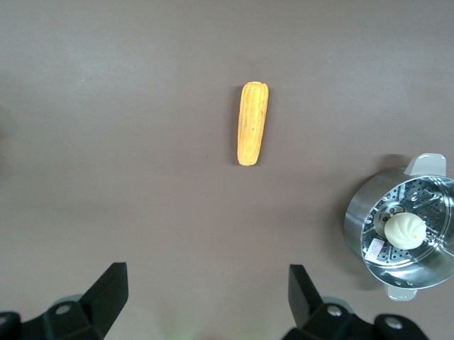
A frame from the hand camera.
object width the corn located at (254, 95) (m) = 0.048
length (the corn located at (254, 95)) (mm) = 155
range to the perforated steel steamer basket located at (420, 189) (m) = 0.578
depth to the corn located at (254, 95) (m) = 0.492
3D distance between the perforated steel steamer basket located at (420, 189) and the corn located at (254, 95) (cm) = 41.1
